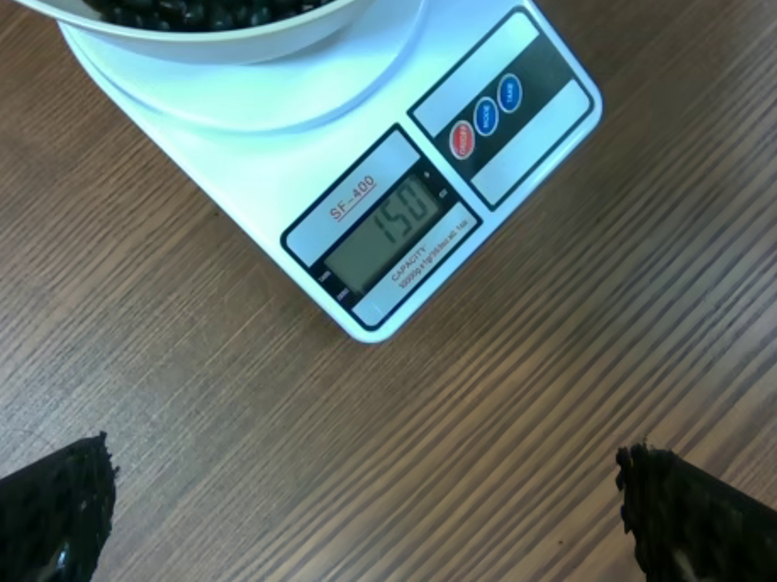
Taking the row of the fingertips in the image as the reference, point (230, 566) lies below it.
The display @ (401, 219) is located 6 in from the end effector's fingertips.
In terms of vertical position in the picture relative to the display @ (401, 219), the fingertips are further down.
